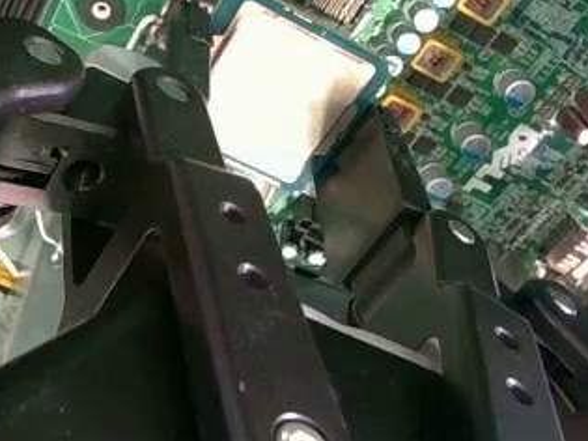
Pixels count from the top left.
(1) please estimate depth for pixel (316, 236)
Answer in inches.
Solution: 9.0in.
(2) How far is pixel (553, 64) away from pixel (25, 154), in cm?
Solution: 15.4cm.
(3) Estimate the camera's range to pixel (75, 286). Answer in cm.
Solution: 10.5cm.
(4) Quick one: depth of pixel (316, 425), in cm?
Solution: 6.9cm.
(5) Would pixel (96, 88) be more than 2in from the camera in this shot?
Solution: Yep.
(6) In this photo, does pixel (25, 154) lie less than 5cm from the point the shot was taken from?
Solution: Nope.
